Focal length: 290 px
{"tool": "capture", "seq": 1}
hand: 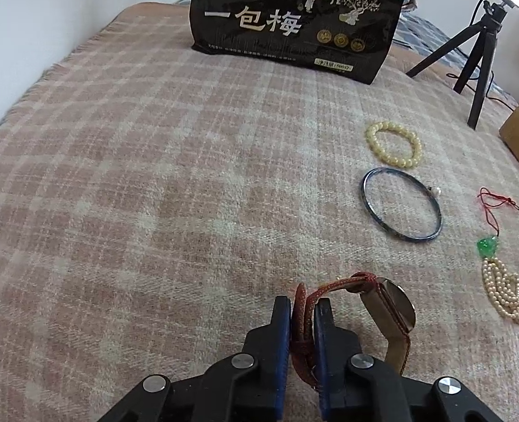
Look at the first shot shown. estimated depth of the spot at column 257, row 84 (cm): 26.5
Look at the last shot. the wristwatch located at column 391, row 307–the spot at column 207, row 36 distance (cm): 33.8
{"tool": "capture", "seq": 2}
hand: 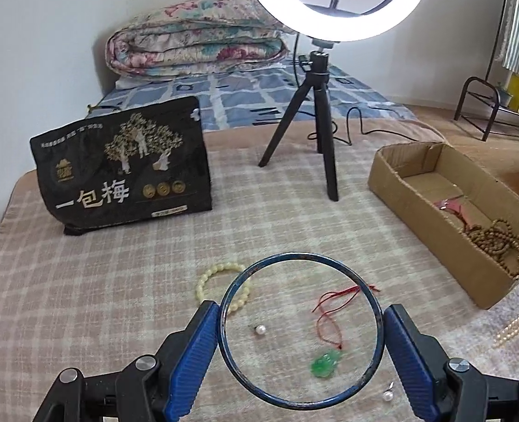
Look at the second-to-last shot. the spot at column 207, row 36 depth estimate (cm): 29.6
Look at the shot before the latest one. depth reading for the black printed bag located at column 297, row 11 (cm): 26.6
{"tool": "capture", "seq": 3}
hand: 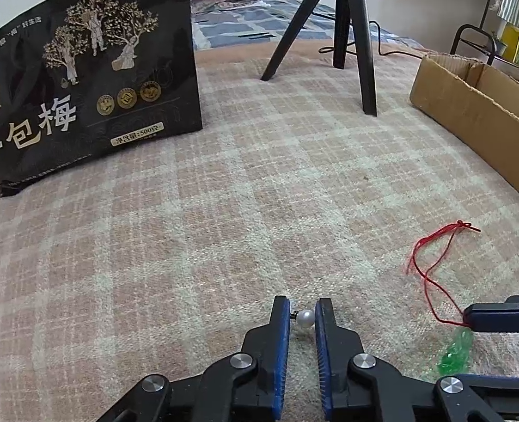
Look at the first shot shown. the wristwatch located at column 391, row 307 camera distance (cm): 10.9
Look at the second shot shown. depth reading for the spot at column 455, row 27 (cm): 135.7
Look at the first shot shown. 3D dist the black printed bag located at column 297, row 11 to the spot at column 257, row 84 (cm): 11.0
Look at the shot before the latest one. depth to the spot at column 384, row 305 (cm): 25.4
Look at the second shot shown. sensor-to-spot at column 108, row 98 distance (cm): 92.5
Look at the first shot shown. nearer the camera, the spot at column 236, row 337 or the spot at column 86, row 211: spot at column 236, row 337
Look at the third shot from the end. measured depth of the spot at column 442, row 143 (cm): 25.7
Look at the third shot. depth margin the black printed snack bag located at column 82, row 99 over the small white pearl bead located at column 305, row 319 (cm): 6.2
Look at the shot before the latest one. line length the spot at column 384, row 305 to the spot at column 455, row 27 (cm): 219.4
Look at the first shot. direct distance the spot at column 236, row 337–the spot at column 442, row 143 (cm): 28.0
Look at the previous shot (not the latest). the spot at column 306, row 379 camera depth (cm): 20.5
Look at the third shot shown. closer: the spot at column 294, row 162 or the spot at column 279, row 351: spot at column 279, row 351
